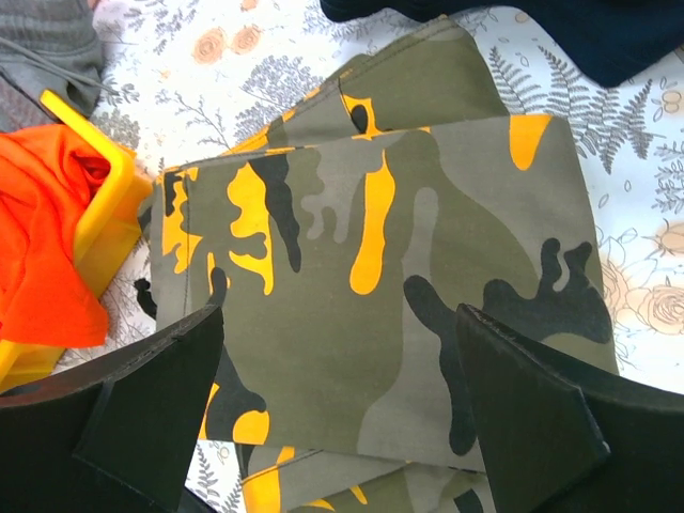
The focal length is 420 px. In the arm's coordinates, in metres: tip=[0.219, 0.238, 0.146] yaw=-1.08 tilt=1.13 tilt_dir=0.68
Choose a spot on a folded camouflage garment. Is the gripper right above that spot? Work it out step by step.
Folded camouflage garment: at (406, 278)
Going straight down, the gripper lands at: (401, 329)
Offset right in the picture ≈ 0.004 m
Offset up in the picture ≈ 0.029 m
Picture right, in the arm's axes = (cos(yaw), sin(yaw)) = (cos(-1.08), sin(-1.08)) = (0.471, -0.882)
Picture up, in the arm's axes = (-sin(yaw), cos(yaw)) = (0.882, 0.471)
Move = offset right × picture right + offset up × picture up = 0.004 × (0.471, -0.882) + 0.029 × (0.882, 0.471) = (0.027, 0.010) m
New position = tip + move = (0.219, 0.238) + (0.027, 0.010) = (0.246, 0.248) m
Distance to move = √(0.027² + 0.010²) = 0.029 m
Lined up (within 0.02 m)? 0.029 ≥ 0.02, so no
